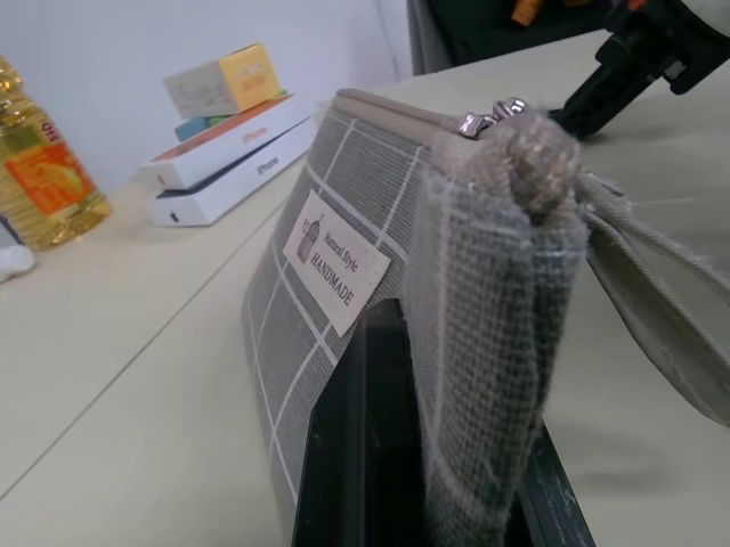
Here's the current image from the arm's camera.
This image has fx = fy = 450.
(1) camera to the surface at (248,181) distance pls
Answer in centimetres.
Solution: 42.6 cm
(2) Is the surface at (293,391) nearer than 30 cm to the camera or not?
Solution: Yes
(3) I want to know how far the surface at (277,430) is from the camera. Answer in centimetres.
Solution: 15.3 cm
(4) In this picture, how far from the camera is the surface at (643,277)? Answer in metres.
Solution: 0.069 m
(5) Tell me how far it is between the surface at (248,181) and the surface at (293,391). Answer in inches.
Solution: 12.6 in
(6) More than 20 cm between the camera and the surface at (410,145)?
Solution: No
